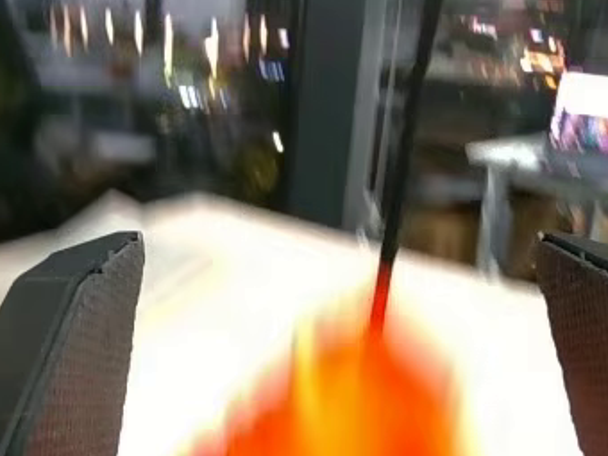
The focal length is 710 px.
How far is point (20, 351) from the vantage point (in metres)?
0.07

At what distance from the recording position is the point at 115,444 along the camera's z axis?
0.09 meters

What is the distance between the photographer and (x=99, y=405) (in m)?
0.08

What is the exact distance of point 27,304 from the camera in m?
0.07

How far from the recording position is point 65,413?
0.224 feet

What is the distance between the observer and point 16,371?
66 millimetres

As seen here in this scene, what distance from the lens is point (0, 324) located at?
2.83 inches

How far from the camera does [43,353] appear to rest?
0.221 ft
